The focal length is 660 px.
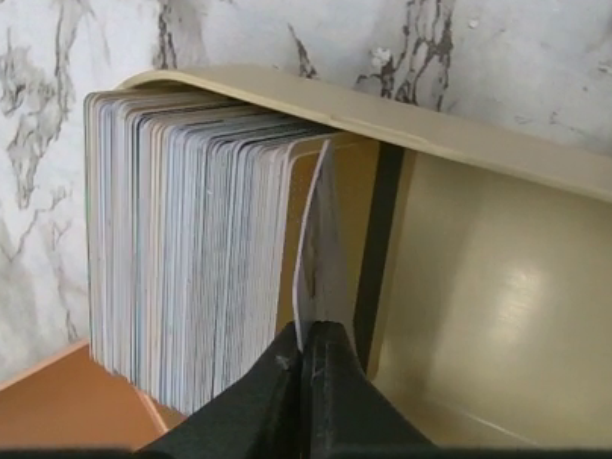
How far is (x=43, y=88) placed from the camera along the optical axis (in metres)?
0.272

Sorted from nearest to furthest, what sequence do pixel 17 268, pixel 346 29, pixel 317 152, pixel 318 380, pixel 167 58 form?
pixel 318 380
pixel 317 152
pixel 346 29
pixel 167 58
pixel 17 268

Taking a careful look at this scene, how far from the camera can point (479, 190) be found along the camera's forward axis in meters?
0.184

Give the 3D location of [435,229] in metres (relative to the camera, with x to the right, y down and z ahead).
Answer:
(0.039, 0.000, 0.194)

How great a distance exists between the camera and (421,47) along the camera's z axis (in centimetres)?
18.6

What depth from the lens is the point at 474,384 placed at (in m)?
0.203

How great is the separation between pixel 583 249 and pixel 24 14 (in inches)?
8.84

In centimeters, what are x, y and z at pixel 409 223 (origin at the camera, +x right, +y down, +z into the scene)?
(3.2, -0.2, 19.8)

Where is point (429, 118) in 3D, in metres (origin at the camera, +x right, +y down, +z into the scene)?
(0.033, -0.029, 0.172)

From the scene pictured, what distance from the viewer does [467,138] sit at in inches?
6.14

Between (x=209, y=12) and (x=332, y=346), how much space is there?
0.455 ft

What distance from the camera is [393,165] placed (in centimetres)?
18.7

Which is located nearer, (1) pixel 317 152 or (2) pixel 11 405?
(1) pixel 317 152

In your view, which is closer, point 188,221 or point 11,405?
point 188,221

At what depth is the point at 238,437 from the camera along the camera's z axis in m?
0.082

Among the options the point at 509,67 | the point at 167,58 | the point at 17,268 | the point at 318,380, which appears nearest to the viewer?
the point at 318,380

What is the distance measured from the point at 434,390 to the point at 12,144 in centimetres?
20.7

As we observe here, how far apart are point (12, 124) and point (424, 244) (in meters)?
0.190

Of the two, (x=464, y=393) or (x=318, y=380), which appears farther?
(x=464, y=393)

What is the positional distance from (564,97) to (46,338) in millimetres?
260

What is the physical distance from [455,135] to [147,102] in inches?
3.18

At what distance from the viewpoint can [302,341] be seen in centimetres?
12.9

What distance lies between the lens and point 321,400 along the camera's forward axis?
0.095 m
